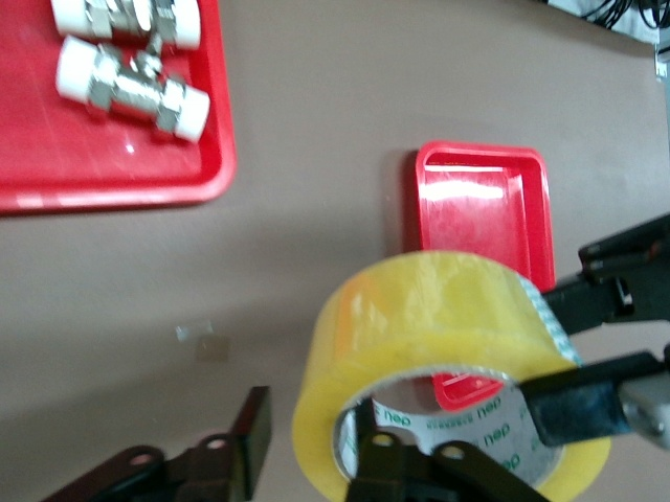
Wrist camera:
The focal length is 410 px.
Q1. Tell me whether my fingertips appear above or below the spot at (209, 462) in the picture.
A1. The fingertips appear above the spot at (209, 462) in the picture.

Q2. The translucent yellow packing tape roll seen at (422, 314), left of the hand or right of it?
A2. From what I can see, right.

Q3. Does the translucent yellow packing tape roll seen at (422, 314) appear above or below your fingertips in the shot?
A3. The translucent yellow packing tape roll seen at (422, 314) appears above the fingertips in the shot.

